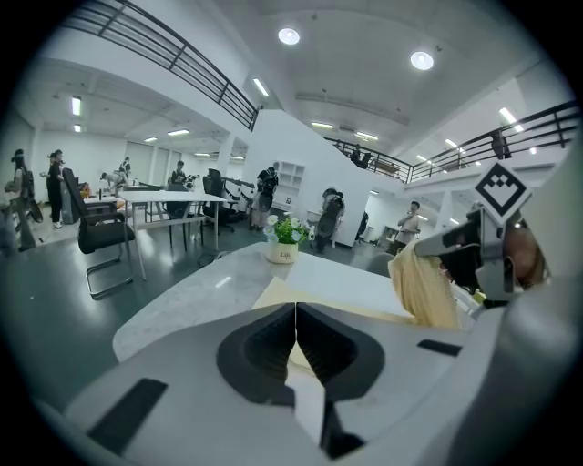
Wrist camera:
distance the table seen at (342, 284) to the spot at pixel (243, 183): 3.8 m
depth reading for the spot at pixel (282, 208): 3.7 m
